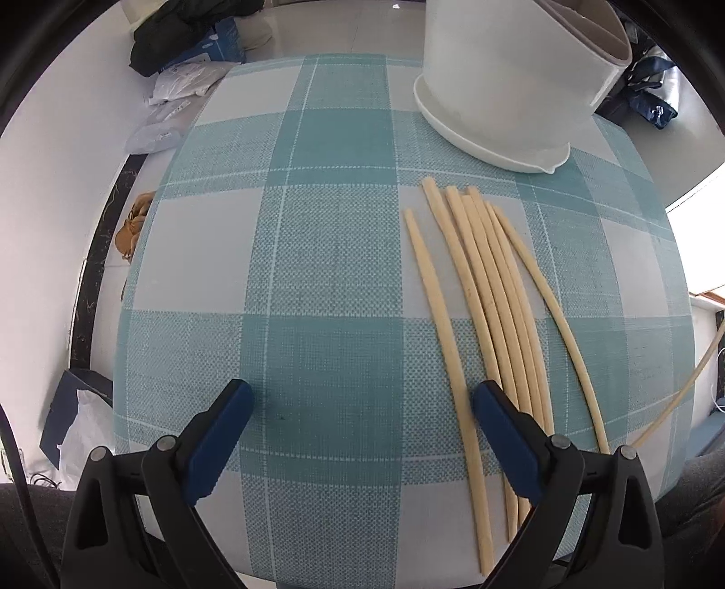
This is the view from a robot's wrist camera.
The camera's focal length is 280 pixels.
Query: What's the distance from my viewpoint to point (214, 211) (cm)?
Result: 13.1 centimeters.
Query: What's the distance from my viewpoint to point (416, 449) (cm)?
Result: 10.6 centimeters.
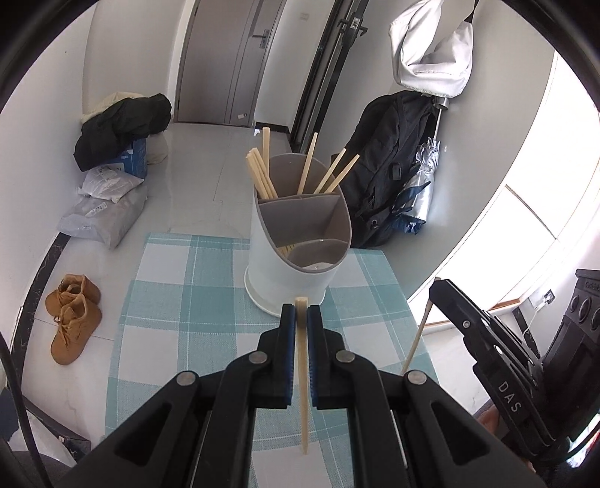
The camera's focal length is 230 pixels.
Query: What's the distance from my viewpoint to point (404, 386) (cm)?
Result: 6.1 centimeters.
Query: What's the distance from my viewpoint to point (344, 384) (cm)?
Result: 6.8 centimeters.
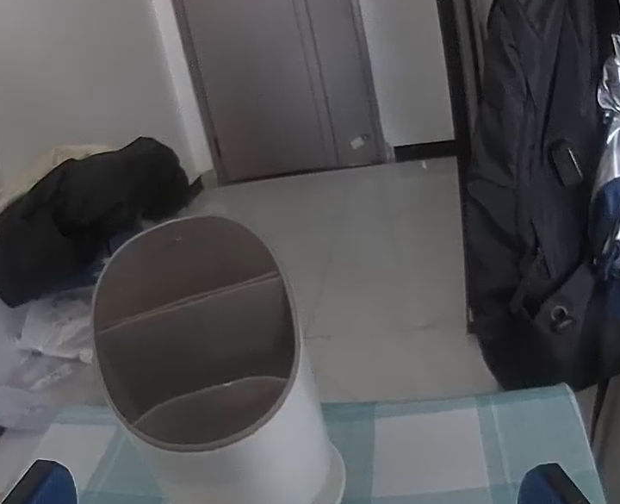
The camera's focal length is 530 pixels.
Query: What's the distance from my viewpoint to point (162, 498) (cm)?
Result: 33.1 centimeters.
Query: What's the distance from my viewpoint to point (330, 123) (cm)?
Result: 248.1 centimeters.
